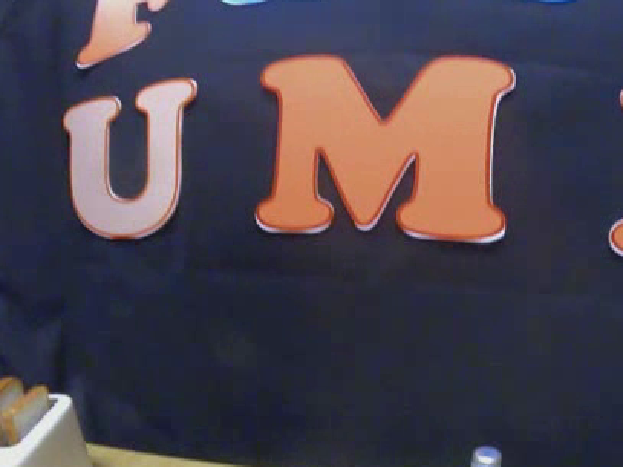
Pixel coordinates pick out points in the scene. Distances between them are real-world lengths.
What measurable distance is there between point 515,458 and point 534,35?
74.1 centimetres

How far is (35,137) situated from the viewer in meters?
0.86

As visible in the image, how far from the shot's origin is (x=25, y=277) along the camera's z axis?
0.89 metres

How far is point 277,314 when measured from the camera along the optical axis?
745mm

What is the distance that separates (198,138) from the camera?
2.478 feet

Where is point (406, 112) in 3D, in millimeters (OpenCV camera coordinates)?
(120, -195, 665)

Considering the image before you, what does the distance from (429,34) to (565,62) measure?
0.19m

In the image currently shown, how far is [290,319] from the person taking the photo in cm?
73.9

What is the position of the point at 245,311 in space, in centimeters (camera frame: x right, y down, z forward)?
(-10.2, 13.3, 76.0)

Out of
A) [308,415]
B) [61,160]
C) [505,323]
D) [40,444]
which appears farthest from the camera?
[61,160]

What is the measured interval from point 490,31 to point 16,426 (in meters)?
0.83

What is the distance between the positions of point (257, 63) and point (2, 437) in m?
0.66

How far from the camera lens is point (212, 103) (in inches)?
29.36

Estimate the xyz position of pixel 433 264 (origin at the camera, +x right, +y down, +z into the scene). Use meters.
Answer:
(0.166, 0.045, 0.674)

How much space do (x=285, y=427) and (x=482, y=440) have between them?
324mm

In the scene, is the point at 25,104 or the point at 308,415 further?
the point at 25,104

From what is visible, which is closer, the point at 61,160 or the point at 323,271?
the point at 323,271

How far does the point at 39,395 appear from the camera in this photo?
0.54m

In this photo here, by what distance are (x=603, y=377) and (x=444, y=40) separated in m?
0.61

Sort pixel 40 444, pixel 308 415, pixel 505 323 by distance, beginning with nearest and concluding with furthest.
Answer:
pixel 40 444, pixel 505 323, pixel 308 415

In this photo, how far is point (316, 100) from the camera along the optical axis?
0.70 m

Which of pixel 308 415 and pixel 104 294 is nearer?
pixel 308 415

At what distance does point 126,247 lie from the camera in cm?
81.1
